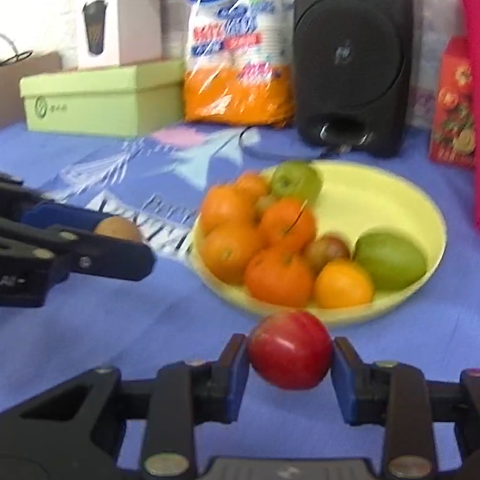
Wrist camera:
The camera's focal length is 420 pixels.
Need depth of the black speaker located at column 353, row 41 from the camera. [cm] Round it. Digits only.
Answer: 35
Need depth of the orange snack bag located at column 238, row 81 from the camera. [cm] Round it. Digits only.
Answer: 45
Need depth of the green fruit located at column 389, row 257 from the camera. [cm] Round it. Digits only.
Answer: 23
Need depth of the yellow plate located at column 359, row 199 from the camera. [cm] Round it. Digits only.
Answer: 33
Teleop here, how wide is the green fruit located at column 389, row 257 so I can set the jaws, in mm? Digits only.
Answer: 32
